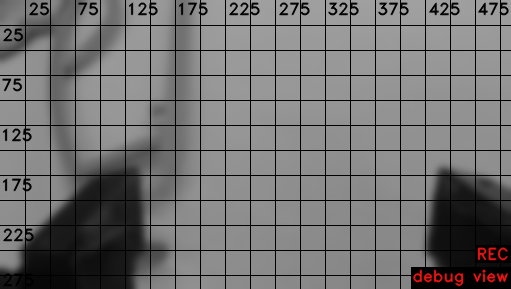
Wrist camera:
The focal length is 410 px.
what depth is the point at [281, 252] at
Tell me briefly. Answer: About 194 millimetres from the camera.
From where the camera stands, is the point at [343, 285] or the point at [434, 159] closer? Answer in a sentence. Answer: That's the point at [343, 285].
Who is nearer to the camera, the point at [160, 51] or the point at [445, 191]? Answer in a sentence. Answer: The point at [445, 191] is nearer.
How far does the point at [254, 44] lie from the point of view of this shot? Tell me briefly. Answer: 291 millimetres or so.
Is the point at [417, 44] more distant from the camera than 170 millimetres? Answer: yes
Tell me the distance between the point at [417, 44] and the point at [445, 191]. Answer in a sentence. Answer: I get 209 millimetres.
